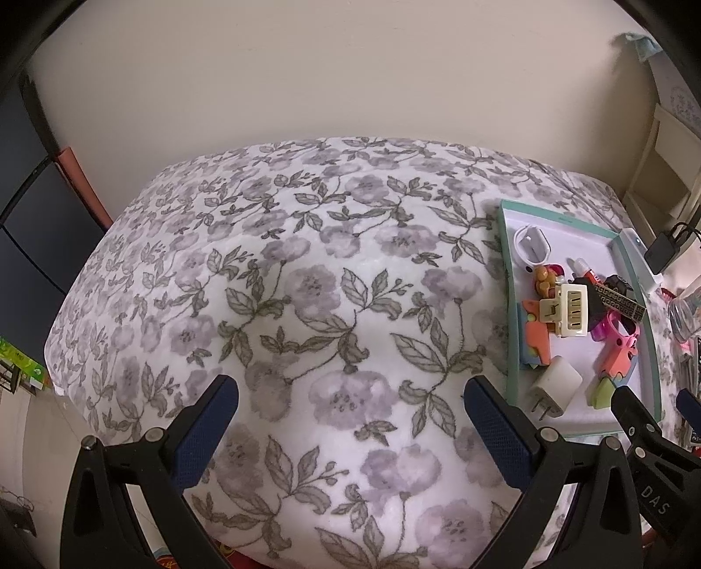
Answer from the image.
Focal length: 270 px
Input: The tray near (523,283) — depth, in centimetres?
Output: 26.1 cm, roughly.
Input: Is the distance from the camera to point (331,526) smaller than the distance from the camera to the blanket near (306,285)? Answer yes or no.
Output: yes
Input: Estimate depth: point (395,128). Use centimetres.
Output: The depth is 46.6 cm.
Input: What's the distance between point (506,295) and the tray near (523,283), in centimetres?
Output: It's about 2.9 cm.
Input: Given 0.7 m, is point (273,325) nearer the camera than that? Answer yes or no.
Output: yes
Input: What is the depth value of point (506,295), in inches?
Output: Around 10.3 in.
